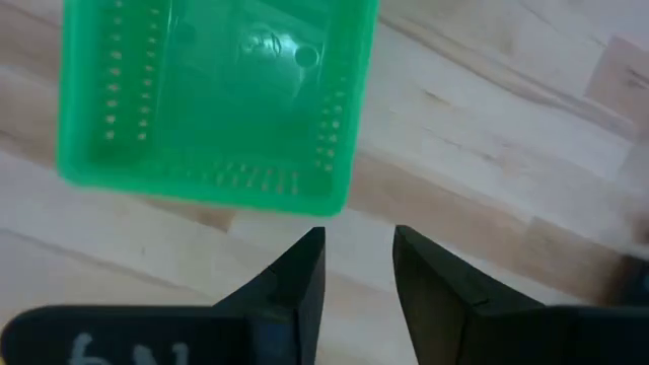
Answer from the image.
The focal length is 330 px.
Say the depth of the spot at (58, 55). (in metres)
0.179 metres

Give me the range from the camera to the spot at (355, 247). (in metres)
0.222 metres

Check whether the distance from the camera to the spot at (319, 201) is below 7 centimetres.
No

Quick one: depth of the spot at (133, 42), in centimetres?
15.8 centimetres

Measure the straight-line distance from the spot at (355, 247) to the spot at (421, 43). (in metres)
0.138 metres

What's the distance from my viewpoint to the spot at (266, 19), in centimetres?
18.8 centimetres

